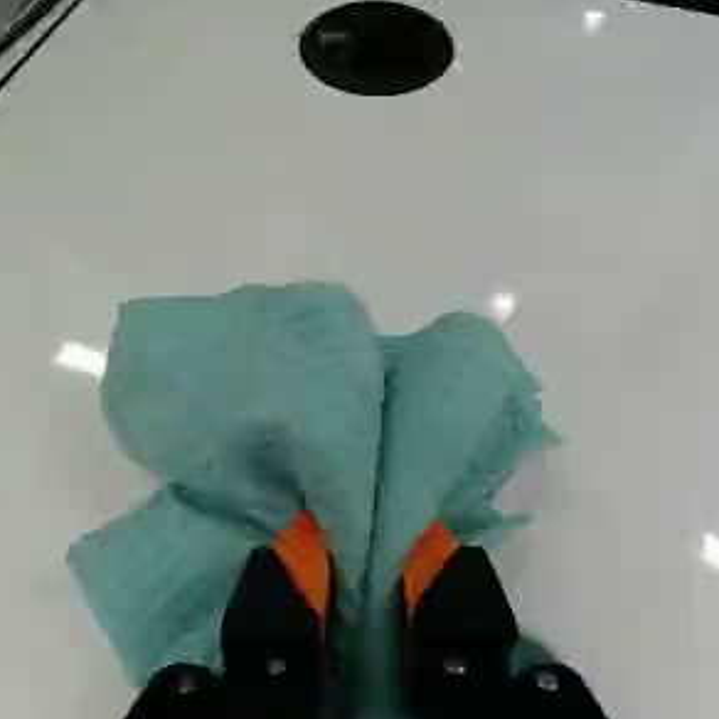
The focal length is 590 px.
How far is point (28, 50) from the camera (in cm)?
37.6
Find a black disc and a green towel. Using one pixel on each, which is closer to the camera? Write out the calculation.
Black disc: at (370, 48), depth: about 31.9 cm
Green towel: at (326, 422), depth: about 14.9 cm
Depths: 14.9 < 31.9
Closer: green towel
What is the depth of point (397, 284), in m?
0.24
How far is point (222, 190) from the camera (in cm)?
26.3
